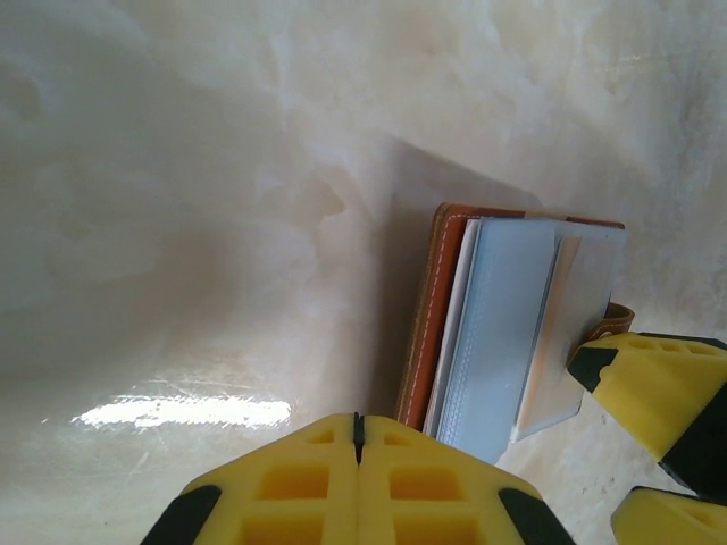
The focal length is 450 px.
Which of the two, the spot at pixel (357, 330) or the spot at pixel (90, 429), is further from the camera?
spot at pixel (357, 330)
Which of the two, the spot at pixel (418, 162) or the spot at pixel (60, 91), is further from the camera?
spot at pixel (418, 162)
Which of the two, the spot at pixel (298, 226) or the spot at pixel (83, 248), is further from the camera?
spot at pixel (298, 226)
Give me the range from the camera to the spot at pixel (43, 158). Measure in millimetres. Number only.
80
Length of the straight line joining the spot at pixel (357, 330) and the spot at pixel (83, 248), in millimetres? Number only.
76
